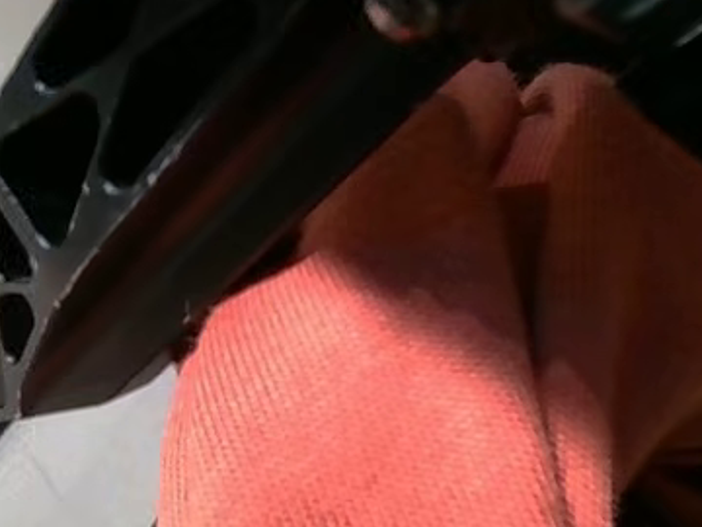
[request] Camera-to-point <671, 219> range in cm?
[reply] 8.1
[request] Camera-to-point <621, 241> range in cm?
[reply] 8.0
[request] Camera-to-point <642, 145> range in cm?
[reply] 8.1
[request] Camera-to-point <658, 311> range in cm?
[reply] 8.1
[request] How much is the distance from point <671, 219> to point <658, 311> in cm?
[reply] 0.9
